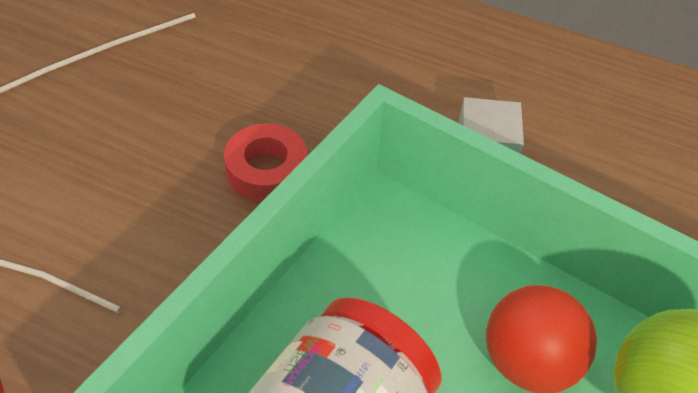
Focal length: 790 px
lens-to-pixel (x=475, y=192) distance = 0.54 m
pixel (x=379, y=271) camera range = 0.53 m
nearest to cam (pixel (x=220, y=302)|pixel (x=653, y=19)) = Pixel (x=220, y=302)
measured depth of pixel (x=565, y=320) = 0.44 m
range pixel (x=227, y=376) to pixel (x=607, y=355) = 0.24 m
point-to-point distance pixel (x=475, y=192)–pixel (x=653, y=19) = 1.83 m
